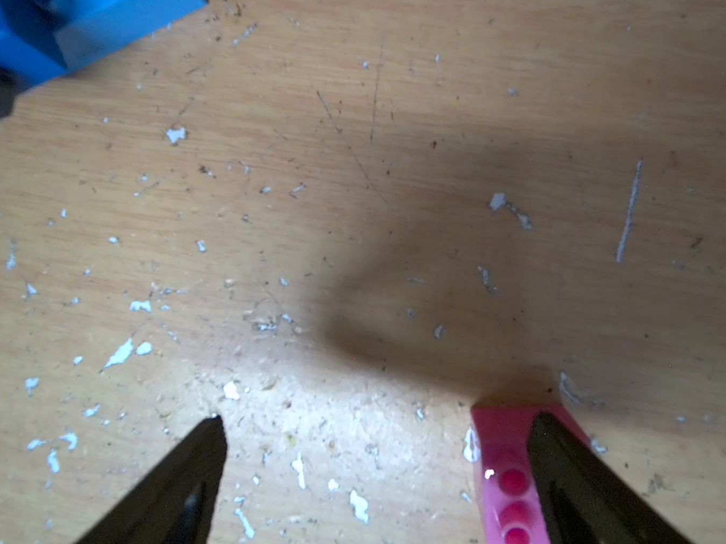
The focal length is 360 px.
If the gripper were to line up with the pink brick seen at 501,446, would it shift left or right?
right
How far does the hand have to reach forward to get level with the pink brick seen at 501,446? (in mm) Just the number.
6
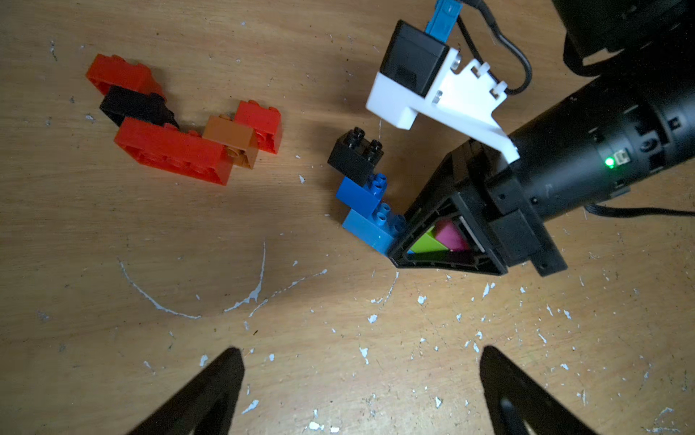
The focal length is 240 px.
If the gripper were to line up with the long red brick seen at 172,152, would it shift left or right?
left
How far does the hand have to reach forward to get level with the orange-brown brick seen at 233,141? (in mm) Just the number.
127
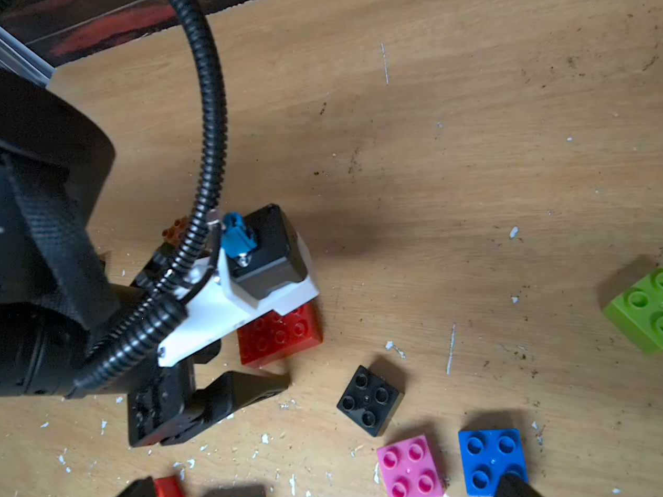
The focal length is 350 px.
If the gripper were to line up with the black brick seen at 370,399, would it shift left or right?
right
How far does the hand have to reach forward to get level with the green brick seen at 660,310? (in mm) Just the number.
100
